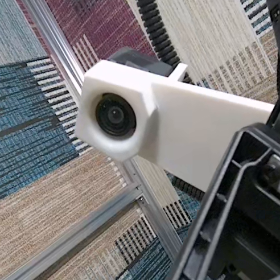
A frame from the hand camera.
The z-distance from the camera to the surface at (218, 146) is 16 centimetres.
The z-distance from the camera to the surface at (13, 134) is 78 centimetres.
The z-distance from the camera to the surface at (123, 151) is 17 centimetres.
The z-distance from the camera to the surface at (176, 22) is 75 centimetres.
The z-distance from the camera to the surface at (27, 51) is 88 centimetres.
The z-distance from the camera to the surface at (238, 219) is 13 centimetres.
